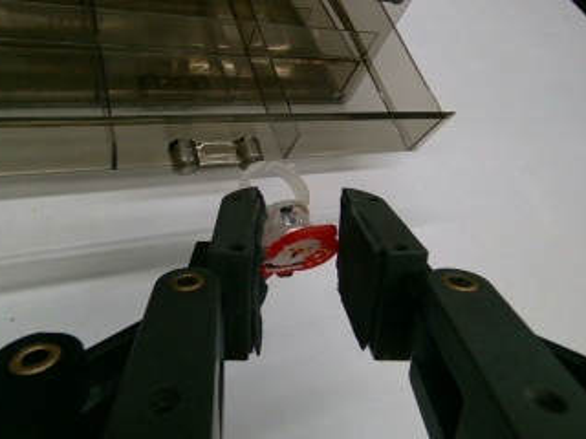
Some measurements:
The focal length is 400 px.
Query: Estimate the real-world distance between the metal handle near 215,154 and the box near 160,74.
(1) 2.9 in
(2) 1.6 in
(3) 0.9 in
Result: (1)
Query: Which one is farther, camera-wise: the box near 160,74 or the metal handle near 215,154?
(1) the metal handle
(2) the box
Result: (2)
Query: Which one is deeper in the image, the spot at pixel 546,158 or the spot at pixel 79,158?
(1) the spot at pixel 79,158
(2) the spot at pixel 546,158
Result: (2)
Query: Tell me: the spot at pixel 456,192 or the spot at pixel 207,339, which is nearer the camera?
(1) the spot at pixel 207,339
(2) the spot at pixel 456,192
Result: (1)
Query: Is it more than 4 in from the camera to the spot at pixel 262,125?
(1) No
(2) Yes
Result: (2)
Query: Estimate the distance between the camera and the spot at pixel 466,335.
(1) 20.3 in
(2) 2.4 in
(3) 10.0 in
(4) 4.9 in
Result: (2)
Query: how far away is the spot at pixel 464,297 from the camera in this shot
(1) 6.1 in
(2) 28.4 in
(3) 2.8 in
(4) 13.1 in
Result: (3)
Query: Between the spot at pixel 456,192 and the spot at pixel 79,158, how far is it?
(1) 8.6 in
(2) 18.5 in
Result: (1)
